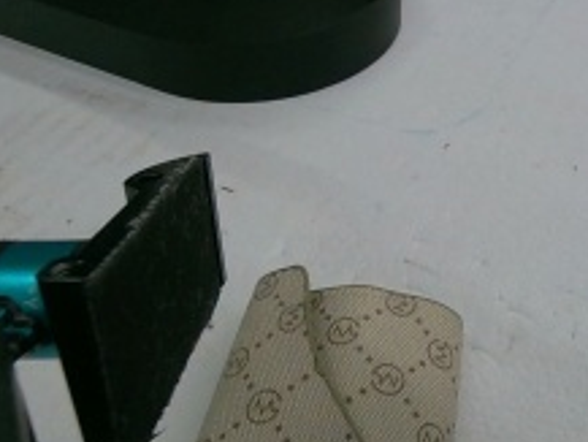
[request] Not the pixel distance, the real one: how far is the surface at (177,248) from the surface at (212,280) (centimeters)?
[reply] Between the surface at (177,248) and the surface at (212,280), the distance is 1.7cm.
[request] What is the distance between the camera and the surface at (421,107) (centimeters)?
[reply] From where the picture was taken, the surface at (421,107) is about 25.8cm away.
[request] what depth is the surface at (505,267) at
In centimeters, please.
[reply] The camera is separated from the surface at (505,267) by 19.1cm.
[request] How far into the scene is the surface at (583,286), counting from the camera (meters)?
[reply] The surface at (583,286) sits 0.182m from the camera.
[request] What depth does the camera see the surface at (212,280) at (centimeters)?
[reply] Along the camera's viewing axis, the surface at (212,280) is 11.2cm out.
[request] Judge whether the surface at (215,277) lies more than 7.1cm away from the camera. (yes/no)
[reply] Yes.
